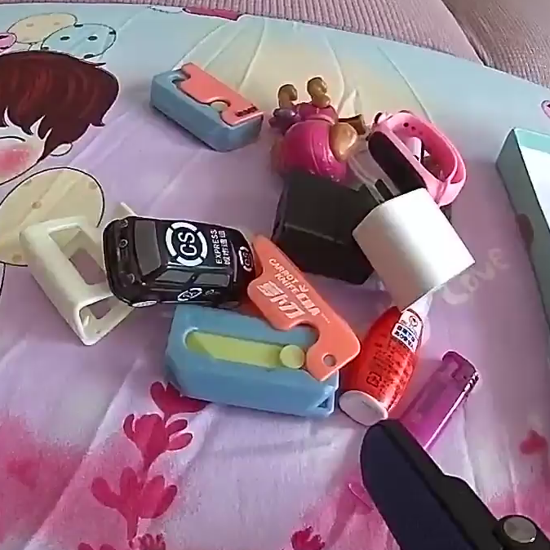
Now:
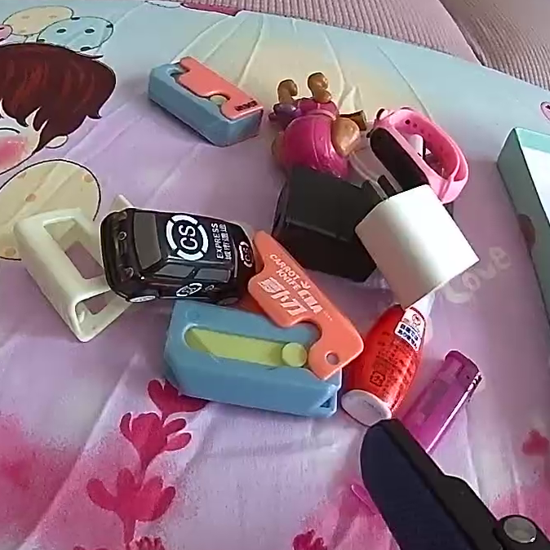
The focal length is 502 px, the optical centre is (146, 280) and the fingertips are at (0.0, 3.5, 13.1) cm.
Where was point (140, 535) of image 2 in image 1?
[143, 532]
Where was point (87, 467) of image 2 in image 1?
[92, 466]
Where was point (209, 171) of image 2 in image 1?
[210, 177]
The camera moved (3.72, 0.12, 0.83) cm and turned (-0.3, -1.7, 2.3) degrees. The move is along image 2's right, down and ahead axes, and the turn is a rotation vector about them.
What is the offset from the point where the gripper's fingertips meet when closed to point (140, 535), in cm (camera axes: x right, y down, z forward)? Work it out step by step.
In image 1: (143, 532)
Lens distortion: too large to triangulate
Depth ≈ 15.8 cm
Right of the camera ≈ -0.2 cm
Down from the camera ≈ 8.8 cm
From the fingertips = (right, down, depth) - fingertips = (-0.2, 8.8, 15.8) - (0.0, 3.5, 13.1) = (-0.2, 5.3, 2.7) cm
Is that point where the fingertips would close? no
